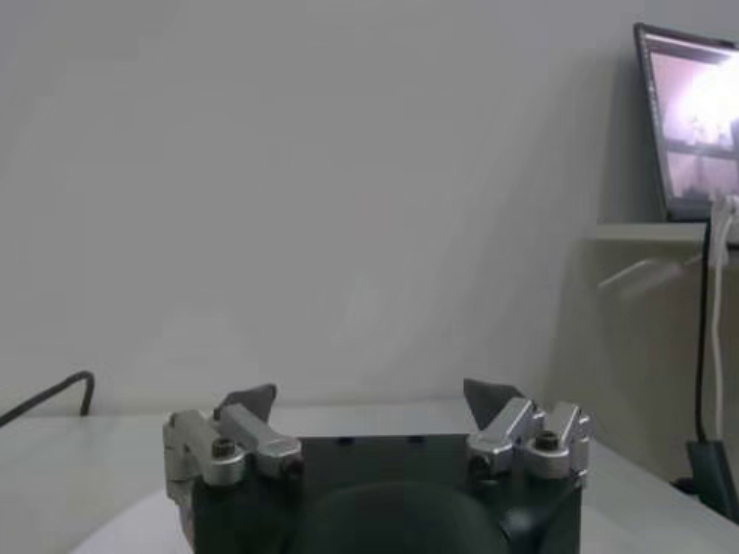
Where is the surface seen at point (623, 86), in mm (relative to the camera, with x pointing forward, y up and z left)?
(668, 253, -338)

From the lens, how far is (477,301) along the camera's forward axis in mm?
620

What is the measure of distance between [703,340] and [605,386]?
24.9 centimetres

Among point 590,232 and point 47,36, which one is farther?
point 590,232

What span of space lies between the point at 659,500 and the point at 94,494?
0.438m

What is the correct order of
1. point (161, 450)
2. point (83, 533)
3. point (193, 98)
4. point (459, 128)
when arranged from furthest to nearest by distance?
point (459, 128)
point (193, 98)
point (161, 450)
point (83, 533)

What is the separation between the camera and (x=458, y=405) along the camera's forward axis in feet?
1.938

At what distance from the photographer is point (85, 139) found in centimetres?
46.7

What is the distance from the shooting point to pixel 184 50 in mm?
488

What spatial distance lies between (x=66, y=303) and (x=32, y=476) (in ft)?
0.554

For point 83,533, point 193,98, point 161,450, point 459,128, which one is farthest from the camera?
point 459,128

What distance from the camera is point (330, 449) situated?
162mm

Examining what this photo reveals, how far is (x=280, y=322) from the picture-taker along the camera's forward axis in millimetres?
543

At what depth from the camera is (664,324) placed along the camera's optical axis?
0.716 meters

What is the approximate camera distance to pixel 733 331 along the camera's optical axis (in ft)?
2.385

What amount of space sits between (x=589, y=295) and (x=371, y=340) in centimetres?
31.3

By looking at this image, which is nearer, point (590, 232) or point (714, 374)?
point (714, 374)

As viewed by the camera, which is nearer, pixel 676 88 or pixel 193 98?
pixel 193 98

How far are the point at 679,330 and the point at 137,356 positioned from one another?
719 mm

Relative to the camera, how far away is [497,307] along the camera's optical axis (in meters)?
0.630

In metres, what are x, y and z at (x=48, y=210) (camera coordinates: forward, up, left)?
(0.463, 0.063, 0.303)

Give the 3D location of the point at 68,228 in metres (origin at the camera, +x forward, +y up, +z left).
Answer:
(0.470, 0.047, 0.288)

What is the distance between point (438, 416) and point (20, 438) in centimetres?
40.4
